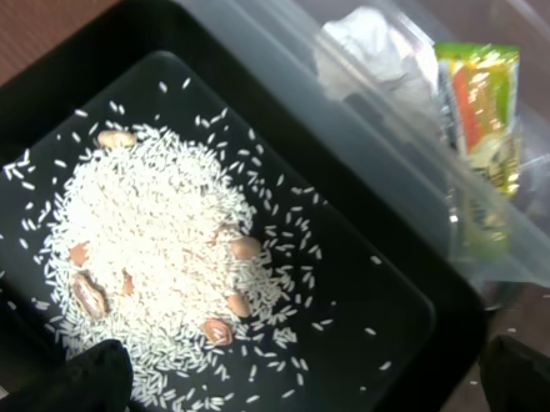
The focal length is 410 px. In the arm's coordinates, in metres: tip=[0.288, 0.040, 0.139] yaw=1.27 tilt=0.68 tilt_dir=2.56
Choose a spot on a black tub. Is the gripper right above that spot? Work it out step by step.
Black tub: pixel (145, 26)
Spot straight below the gripper: (245, 321)
Error right in the image: about -0.065 m
Error up in the image: about 0.165 m
Image right, in the arm's axes = (cos(yaw), sin(yaw)) = (cos(1.27), sin(1.27)) = (0.296, 0.955)
Image up, in the arm's axes = (-sin(yaw), cos(yaw)) = (-0.955, 0.296)
Move = error right * image right + error up * image up = -0.065 * (0.296, 0.955) + 0.165 * (-0.955, 0.296) = (-0.177, -0.013) m
Goal = tip + move = (0.288, 0.040) + (-0.177, -0.013) = (0.111, 0.027) m
Distance to move = sqrt((-0.177)^2 + (-0.013)^2) = 0.177 m
Lined up (within 0.02 m)? 0.177 >= 0.02, so no
